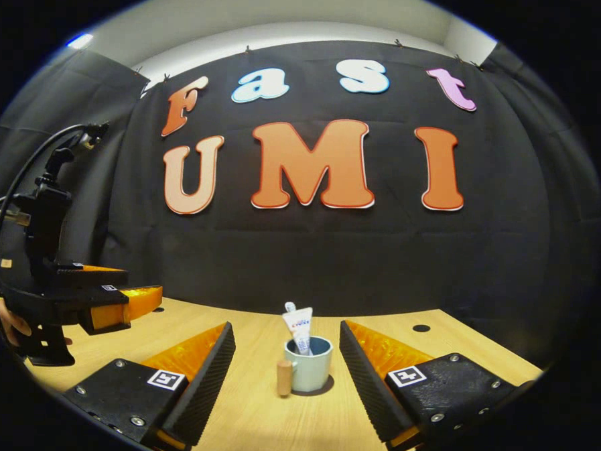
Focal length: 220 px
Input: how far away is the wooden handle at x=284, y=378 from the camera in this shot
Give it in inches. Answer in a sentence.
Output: From the viewpoint of this photo, the wooden handle at x=284, y=378 is 9.2 in away.
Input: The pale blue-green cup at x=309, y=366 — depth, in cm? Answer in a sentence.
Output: The distance between the lens and the pale blue-green cup at x=309, y=366 is 24.7 cm.
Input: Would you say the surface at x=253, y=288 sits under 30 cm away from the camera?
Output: No.
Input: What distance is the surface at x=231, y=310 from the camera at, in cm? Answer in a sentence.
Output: The surface at x=231, y=310 sits 64.2 cm from the camera.
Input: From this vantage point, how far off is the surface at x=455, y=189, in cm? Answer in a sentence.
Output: In camera coordinates, the surface at x=455, y=189 has a depth of 51.6 cm.
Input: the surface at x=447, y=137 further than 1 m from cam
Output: No.
